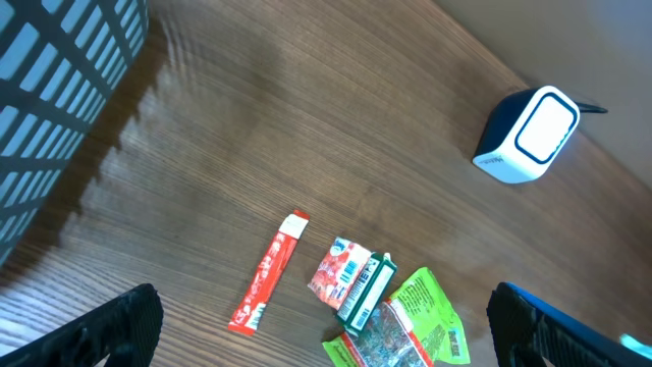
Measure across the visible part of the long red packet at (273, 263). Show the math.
Real size ≈ 15.2 cm
Opposite edges: (240, 331), (300, 211)
Size in pixels = √((300 - 240)² + (331 - 211)²) = 134 px
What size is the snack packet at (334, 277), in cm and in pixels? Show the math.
Real size ≈ 7.3 cm
Opposite edges: (321, 300), (355, 243)
Size in pixels = √((355 - 321)² + (300 - 243)²) = 66 px
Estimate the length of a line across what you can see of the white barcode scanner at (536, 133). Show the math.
Real size ≈ 10.6 cm
Opposite edges: (503, 99), (556, 154)
Size in pixels = √((556 - 503)² + (154 - 99)²) = 76 px
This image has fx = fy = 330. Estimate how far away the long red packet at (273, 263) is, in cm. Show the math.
Depth = focal length · real size / size in pixels = 330 · 15.2 / 134 = 37.4 cm
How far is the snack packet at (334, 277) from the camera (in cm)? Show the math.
Depth = focal length · real size / size in pixels = 330 · 7.3 / 66 = 36.5 cm
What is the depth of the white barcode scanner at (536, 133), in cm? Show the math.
Depth = focal length · real size / size in pixels = 330 · 10.6 / 76 = 46.0 cm
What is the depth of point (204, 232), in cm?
36.7
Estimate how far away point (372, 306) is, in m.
0.400
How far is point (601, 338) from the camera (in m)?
0.064
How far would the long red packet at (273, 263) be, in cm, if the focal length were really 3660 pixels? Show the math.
Depth = focal length · real size / size in pixels = 3660 · 15.2 / 134 = 415.2 cm
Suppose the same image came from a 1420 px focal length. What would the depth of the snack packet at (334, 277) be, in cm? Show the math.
Depth = focal length · real size / size in pixels = 1420 · 7.3 / 66 = 157.1 cm
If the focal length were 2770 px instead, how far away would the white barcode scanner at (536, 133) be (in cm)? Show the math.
Depth = focal length · real size / size in pixels = 2770 · 10.6 / 76 = 386.3 cm
